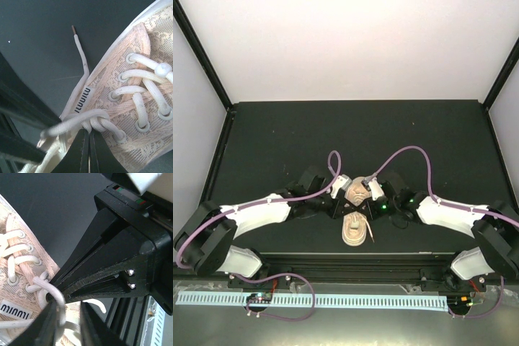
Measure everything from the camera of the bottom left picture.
Operator: Let me know the depth of the small lettered label seen at <14, 310>. Report lengths in inches.
Robot: The small lettered label seen at <14, 310> has a depth from the camera of 4.2 inches.
Operator: Give me the longest visible dimension of the small lettered label seen at <14, 310>. Report lengths in inches.
Robot: The real-world length of the small lettered label seen at <14, 310> comes to approximately 0.9 inches.
